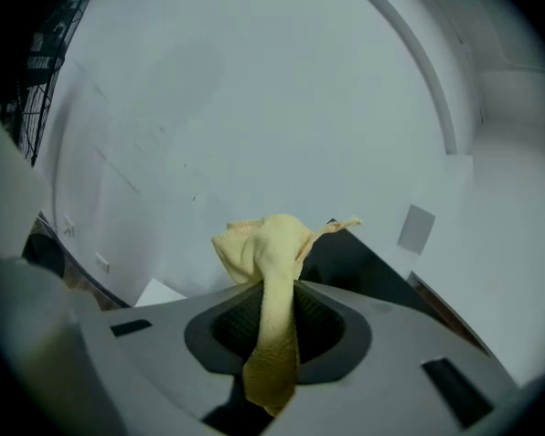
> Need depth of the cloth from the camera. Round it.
9 cm
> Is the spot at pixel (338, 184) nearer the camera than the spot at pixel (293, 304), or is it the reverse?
the spot at pixel (293, 304)
